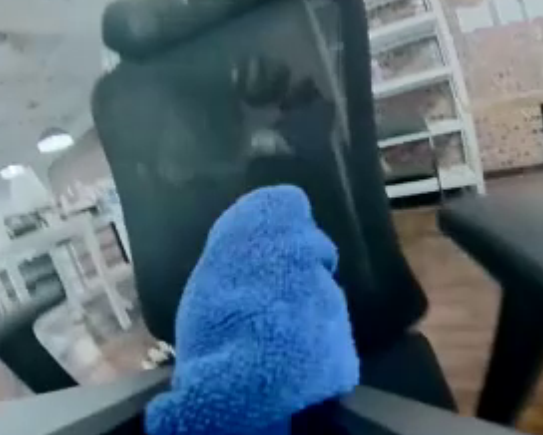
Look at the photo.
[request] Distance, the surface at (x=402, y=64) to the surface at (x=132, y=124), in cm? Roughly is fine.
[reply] 258
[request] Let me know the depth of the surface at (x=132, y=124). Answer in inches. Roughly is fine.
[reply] 19
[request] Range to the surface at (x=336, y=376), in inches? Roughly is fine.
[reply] 3
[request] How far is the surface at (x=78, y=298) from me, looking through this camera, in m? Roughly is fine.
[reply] 2.17
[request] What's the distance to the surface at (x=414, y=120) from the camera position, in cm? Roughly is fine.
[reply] 195
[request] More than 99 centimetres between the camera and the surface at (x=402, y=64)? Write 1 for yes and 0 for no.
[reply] 1
